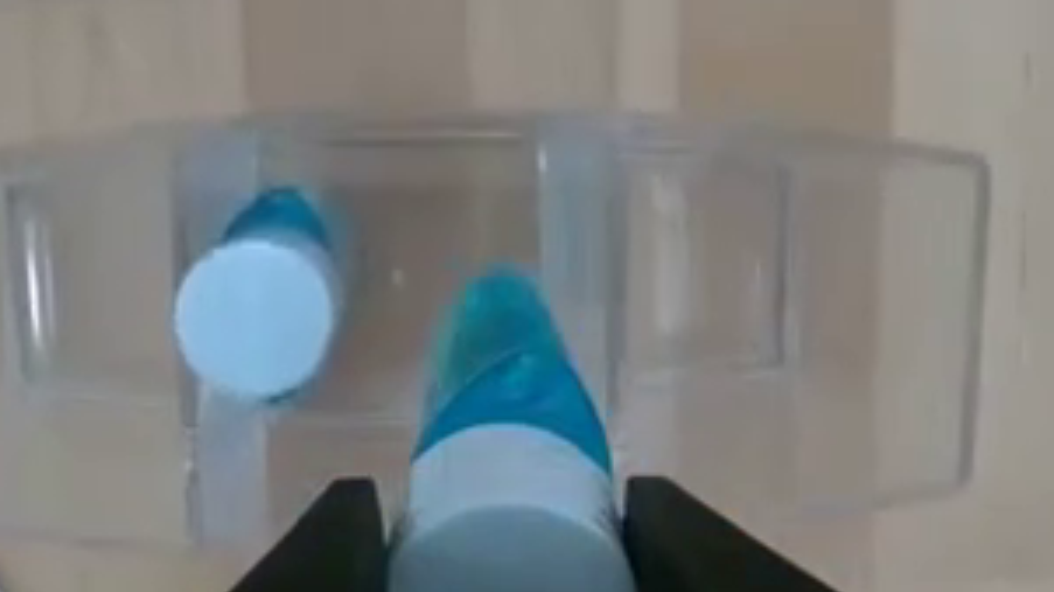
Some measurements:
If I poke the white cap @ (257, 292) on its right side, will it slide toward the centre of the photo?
no
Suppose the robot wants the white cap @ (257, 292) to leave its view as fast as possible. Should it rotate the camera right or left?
right
